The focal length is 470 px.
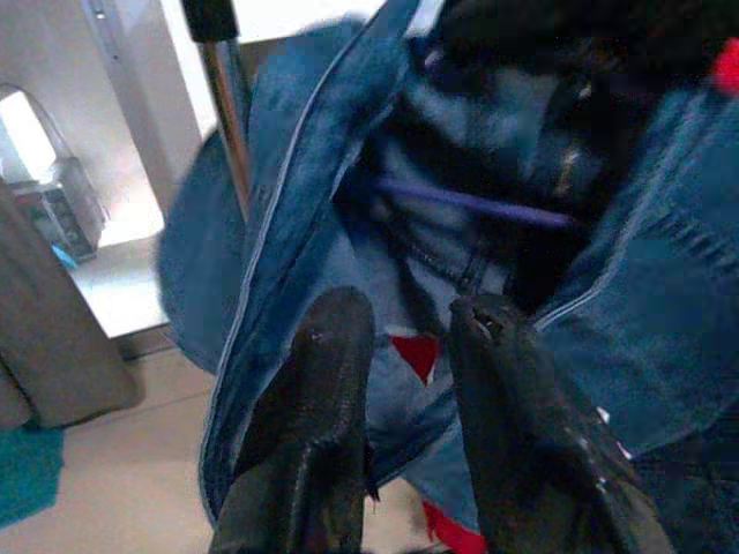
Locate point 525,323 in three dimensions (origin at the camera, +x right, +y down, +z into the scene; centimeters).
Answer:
(2.4, 0.8, 7.7)

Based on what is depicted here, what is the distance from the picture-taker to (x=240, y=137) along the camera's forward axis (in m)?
0.249

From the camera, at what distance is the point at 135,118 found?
0.913 metres

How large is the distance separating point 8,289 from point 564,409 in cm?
102.4

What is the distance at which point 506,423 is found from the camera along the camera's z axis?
67mm

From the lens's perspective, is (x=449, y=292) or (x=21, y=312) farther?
(x=21, y=312)

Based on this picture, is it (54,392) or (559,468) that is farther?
(54,392)

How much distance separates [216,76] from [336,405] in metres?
0.215

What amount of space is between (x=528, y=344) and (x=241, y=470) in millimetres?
45

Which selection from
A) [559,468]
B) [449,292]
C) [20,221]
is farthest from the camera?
[20,221]

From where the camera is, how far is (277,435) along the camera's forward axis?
61 mm

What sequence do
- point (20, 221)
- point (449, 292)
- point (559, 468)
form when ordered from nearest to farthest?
point (559, 468) → point (449, 292) → point (20, 221)

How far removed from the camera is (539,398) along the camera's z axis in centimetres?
6.4

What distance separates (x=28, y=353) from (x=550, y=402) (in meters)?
1.066

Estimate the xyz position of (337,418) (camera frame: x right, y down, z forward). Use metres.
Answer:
(-0.005, 0.019, 0.064)

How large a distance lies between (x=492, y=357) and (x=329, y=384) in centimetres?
2.5

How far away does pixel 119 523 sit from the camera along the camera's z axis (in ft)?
2.826

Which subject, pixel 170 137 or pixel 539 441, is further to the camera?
pixel 170 137

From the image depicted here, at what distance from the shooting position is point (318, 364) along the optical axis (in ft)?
0.231

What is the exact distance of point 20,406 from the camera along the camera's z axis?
35.46 inches

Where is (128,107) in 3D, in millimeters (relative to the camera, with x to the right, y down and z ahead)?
(-483, -328, 908)

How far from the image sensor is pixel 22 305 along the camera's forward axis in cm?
84.3

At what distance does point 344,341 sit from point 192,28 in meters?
0.210
